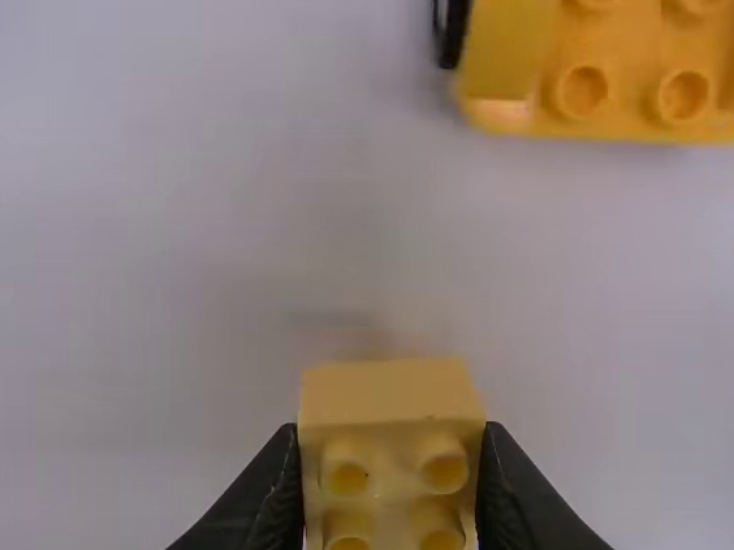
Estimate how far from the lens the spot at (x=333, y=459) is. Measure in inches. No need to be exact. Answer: ~3 inches
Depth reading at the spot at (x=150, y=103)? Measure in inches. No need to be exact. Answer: ~4 inches
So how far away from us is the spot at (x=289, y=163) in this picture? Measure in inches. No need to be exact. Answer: ~4 inches
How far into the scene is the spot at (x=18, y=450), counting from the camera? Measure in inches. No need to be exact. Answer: ~5 inches
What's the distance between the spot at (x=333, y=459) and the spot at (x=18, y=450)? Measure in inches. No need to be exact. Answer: ~4 inches
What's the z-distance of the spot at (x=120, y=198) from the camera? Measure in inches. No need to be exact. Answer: ~4 inches
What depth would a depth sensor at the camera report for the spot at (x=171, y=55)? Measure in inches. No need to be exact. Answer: ~4 inches
